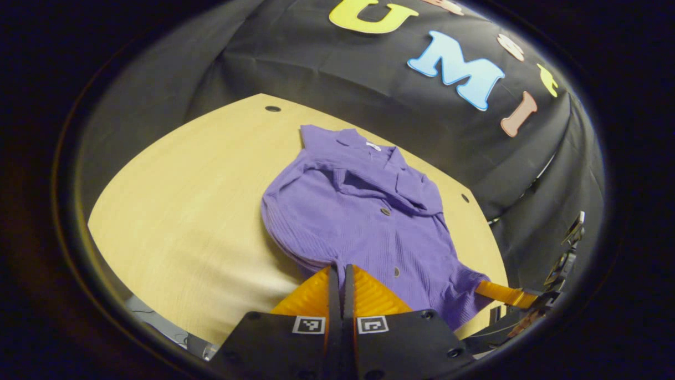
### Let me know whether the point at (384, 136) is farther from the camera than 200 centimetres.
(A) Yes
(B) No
B

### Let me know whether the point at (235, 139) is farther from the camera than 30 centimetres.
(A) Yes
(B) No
A

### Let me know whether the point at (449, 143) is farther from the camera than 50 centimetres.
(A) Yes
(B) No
A

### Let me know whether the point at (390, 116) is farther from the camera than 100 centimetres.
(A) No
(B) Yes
A

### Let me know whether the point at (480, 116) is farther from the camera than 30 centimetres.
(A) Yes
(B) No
A

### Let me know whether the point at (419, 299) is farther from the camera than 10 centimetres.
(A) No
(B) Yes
B

